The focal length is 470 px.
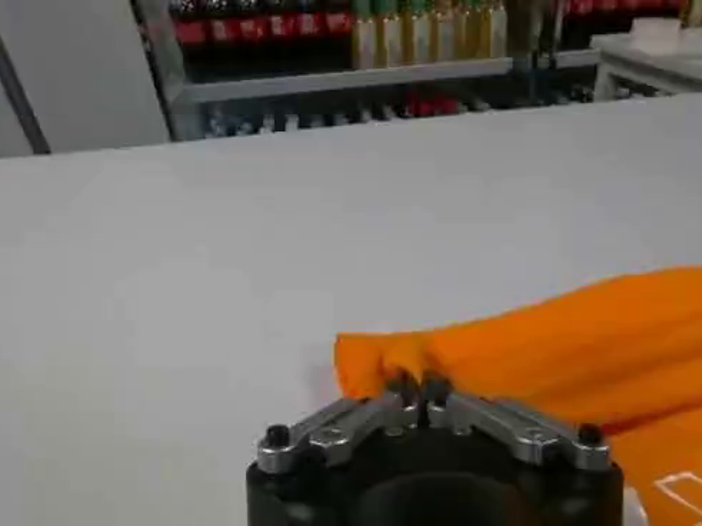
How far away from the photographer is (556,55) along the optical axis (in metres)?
1.22

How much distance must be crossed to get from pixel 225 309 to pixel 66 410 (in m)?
0.10

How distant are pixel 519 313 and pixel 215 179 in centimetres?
35.7

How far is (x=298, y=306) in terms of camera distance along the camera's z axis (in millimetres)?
309

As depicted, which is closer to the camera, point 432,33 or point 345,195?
point 345,195

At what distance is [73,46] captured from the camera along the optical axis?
1686 mm

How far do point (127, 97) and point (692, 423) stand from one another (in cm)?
196.4

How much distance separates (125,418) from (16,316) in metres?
0.14

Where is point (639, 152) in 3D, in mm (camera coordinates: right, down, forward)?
(307, -118, 476)

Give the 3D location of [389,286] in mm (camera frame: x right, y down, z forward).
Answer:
(27, 16, 316)

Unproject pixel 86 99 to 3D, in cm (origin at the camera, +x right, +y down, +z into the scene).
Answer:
(-94.1, -58.5, 177.2)

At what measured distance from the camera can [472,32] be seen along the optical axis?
49.56 inches

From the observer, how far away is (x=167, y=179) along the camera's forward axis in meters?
0.52

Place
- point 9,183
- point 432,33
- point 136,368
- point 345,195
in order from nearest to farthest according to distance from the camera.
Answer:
point 136,368 → point 345,195 → point 9,183 → point 432,33

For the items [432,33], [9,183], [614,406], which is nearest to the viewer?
[614,406]

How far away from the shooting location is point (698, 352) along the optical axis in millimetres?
231

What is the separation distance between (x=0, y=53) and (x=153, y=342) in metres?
1.89

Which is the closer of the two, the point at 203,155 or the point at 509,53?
the point at 203,155

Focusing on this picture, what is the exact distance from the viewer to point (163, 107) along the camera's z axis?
45.94 inches

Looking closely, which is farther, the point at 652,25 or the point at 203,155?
the point at 652,25

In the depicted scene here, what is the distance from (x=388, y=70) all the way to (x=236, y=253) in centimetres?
102.4

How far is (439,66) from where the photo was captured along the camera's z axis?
1278mm

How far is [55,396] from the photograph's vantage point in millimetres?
261
